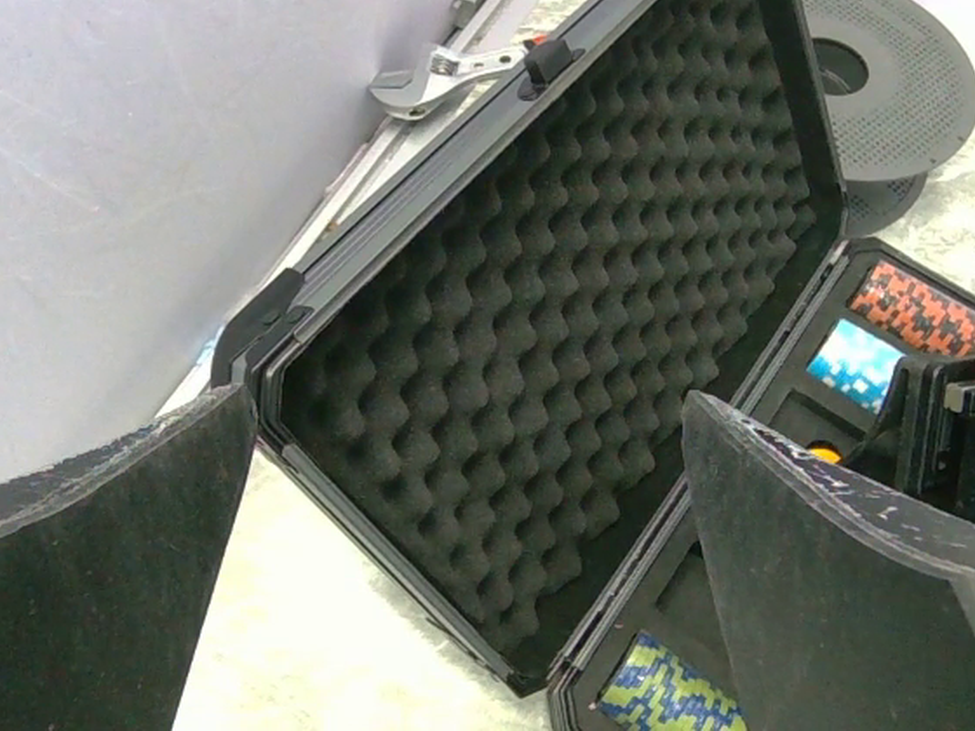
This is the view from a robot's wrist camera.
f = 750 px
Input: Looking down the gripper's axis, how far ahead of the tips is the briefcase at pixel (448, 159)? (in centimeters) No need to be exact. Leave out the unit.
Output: 13
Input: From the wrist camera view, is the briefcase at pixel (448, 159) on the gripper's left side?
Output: Yes.
